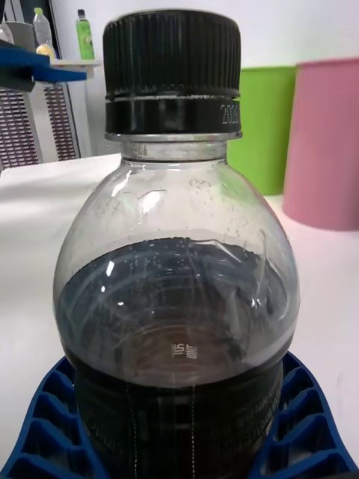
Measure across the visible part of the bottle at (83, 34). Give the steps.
Physical size ≈ 6.1 cm
Edges: (78, 35), (91, 33)
Size in the image = √((91 - 78)² + (35 - 33)²) = 13 px
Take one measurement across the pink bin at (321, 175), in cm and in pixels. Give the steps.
Physical size ≈ 22.1 cm
Edges: (320, 61), (320, 227)
Size in the image = 227 - 61 = 166 px
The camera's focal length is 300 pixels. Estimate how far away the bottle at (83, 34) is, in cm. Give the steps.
Depth = focal length × physical size / size in the image = 300 × 6.1 / 13 = 140.8 cm
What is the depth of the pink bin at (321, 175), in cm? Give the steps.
Depth = focal length × physical size / size in the image = 300 × 22.1 / 166 = 39.9 cm
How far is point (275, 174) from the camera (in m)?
0.553
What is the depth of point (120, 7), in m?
1.288
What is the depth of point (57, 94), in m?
2.868
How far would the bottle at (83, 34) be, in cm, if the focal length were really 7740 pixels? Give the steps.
Depth = focal length × physical size / size in the image = 7740 × 6.1 / 13 = 3631.8 cm
